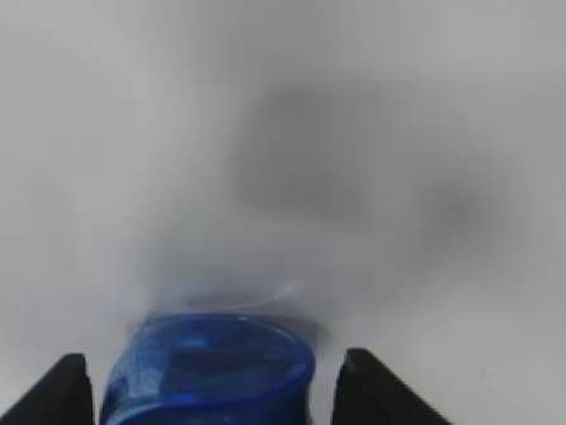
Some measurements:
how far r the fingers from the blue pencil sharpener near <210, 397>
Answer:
0.6 inches
